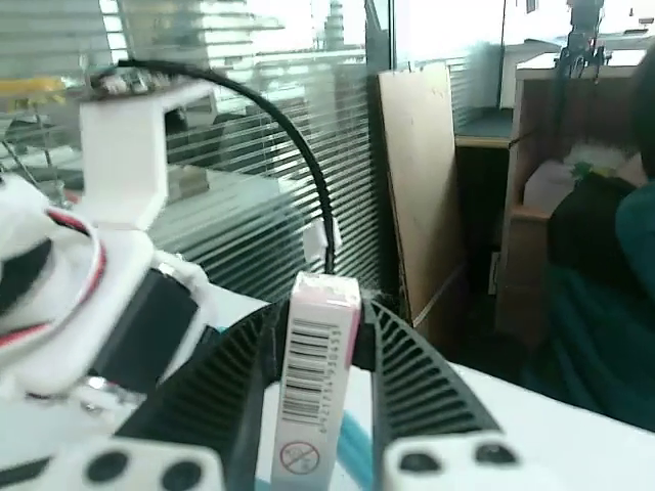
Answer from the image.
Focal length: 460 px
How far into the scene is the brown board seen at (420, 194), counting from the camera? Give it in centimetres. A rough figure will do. It's 116 centimetres away.
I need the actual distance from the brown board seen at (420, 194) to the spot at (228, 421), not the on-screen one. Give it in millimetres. Straight line: 1116 millimetres.
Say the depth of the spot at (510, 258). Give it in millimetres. Roughly 1131 millimetres.
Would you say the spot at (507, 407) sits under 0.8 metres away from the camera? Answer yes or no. Yes
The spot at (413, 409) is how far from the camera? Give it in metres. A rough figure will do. It's roughly 0.09 metres from the lens.
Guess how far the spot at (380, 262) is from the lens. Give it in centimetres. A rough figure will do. Around 117 centimetres.
